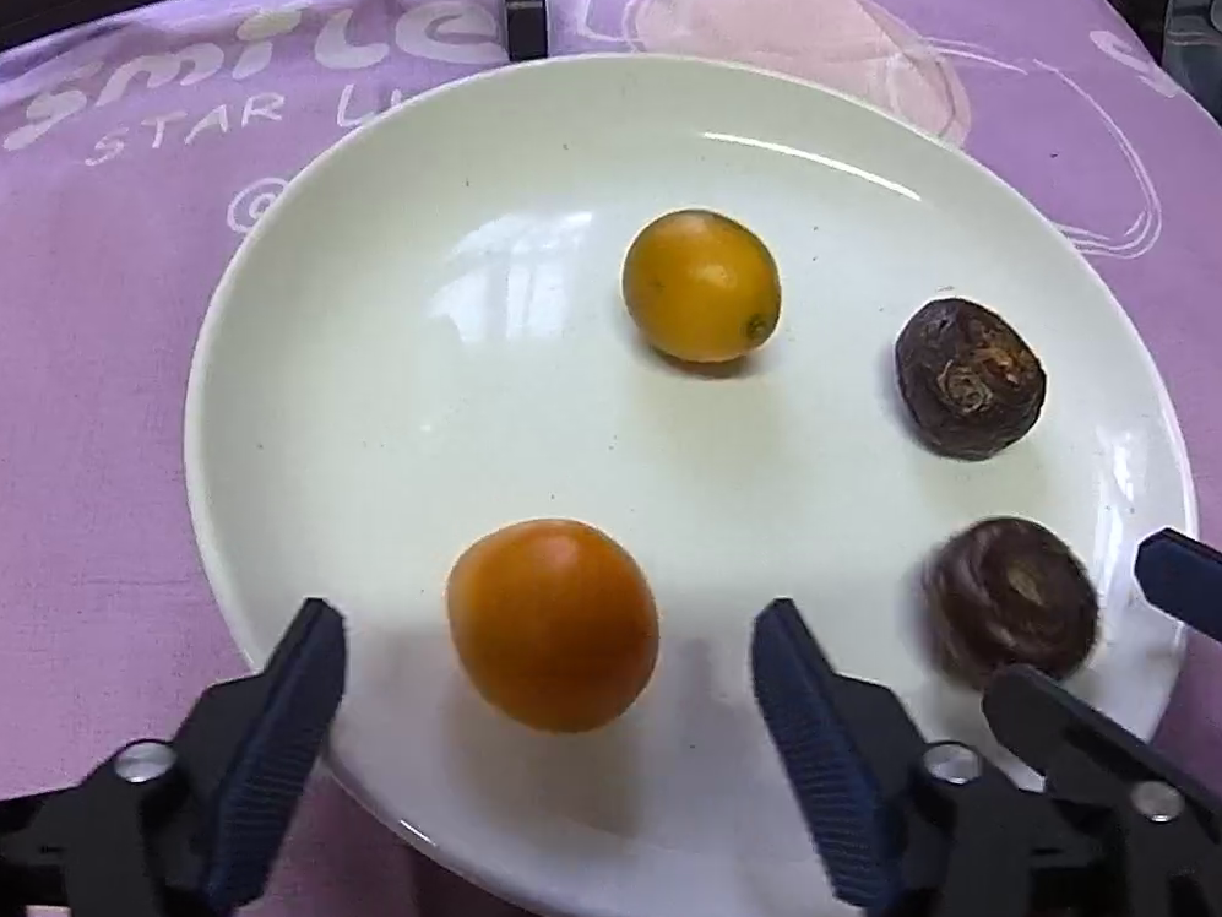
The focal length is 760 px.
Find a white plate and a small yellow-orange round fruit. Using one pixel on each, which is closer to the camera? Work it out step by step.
White plate: pixel (418, 368), depth ~ 18.9 cm
Small yellow-orange round fruit: pixel (554, 623), depth ~ 11.5 cm
Compare the depths: 11.5 < 18.9
Closer to the camera: small yellow-orange round fruit
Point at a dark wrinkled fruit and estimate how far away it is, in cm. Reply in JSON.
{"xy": [970, 379], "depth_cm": 16.5}
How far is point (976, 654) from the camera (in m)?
0.134
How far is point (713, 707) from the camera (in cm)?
14.4
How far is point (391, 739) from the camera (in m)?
0.120
